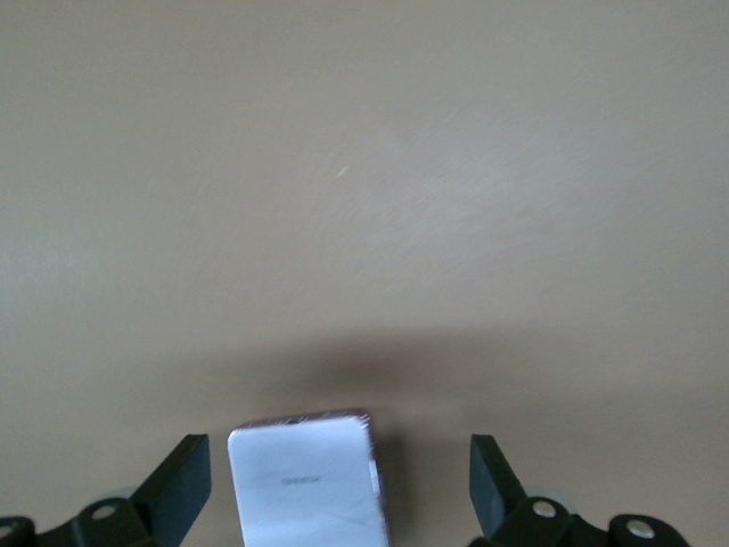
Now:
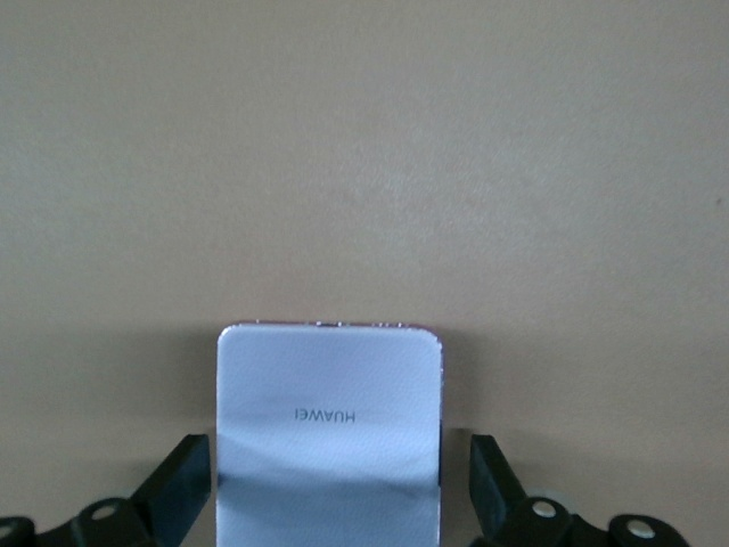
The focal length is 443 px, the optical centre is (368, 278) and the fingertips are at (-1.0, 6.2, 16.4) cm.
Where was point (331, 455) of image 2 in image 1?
[309, 505]
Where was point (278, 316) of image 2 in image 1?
[263, 417]
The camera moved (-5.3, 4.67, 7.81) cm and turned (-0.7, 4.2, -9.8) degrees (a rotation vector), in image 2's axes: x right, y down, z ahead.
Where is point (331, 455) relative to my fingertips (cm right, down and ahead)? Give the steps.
Match in image 1: (309, 505)
Lens distortion: small
Corrected for the turn = (309, 505) rotated by (0.7, -4.2, 9.8) degrees = (238, 486)
Disparity in x = 238 - 331 = -93 px
Pixels from centre = 238 - 368 = -130 px
Depth = (focal length · move right - pixels from centre · move ahead) / disparity = (443 · (-5.3) - (-130) · 7.81) / (-93) = (-2347.9 - (-1015.3)) / (-93) = -1332.6 / (-93) = 14.3 cm
Right of the camera = (x - centre x) · depth / focal length = (331 - 368) · 14.3 / 443 = -1.2 cm
Down from the camera = (y - centre y) · depth / focal length = (455 - 278) · 14.3 / 443 = 5.7 cm
From the fingertips = (right, down, depth) - fingertips = (-1.2, 5.7, 14.3) - (-1.0, 6.2, 16.4) = (-0.2, -0.5, -2.1) cm
Would closing now pinch that exact spot? yes
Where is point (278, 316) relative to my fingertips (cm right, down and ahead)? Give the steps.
Match in image 1: (263, 417)
Lens distortion: small
Corrected for the turn = (263, 417) rotated by (0.7, -4.2, 9.8) degrees = (206, 391)
Disparity in y = 391 - 316 = 75 px
Pixels from centre = 391 - 278 = 113 px
Depth = (focal length · move down - pixels from centre · move ahead) / disparity = (443 · 4.67 - 113 · 7.81) / 75 = (2068.81 - 882.53) / 75 = 1186.28 / 75 = 15.8 cm
Right of the camera = (x - centre x) · depth / focal length = (278 - 368) · 15.8 / 443 = -3.2 cm
Down from the camera = (y - centre y) · depth / focal length = (316 - 278) · 15.8 / 443 = 1.4 cm
From the fingertips = (right, down, depth) - fingertips = (-3.2, 1.4, 15.8) - (-1.0, 6.2, 16.4) = (-2.2, -4.8, -0.6) cm
Would closing now pinch that exact spot? no
